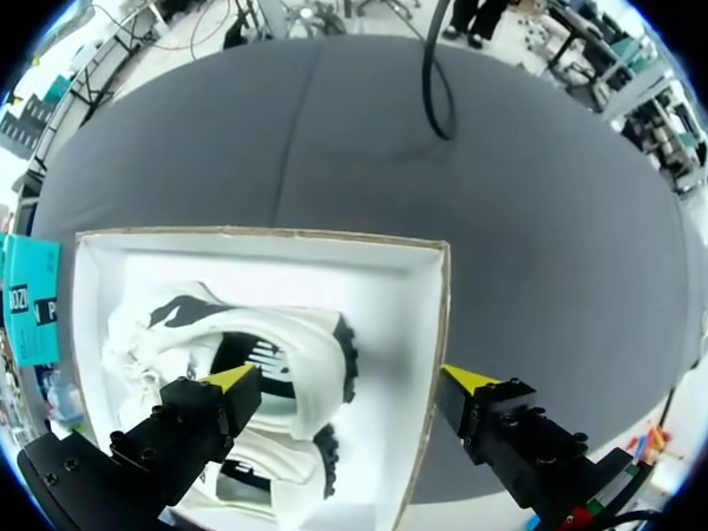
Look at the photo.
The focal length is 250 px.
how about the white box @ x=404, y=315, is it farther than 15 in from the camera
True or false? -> false
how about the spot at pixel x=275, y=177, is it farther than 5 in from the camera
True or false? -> true
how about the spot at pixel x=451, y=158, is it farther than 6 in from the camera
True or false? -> true
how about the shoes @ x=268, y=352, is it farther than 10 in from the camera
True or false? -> false
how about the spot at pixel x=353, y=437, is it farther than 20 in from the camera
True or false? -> false
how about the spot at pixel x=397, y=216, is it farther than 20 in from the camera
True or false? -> false
